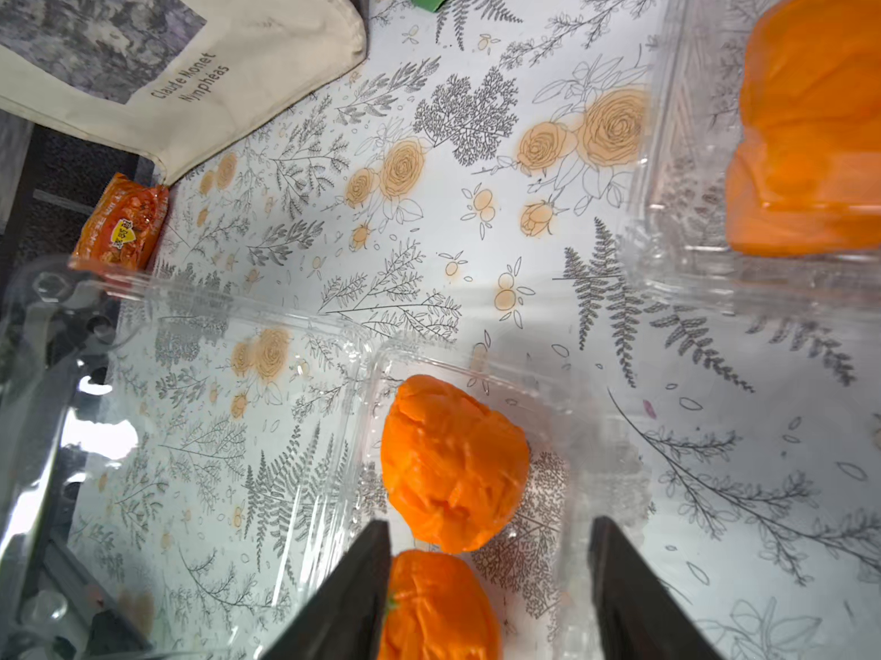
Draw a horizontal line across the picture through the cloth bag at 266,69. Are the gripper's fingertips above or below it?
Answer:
below
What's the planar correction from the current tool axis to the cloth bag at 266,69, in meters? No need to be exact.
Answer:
0.20 meters to the left and 0.13 meters up
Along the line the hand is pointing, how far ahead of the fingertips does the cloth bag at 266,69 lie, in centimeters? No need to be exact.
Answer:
about 34 centimeters
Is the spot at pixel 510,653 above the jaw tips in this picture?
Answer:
no
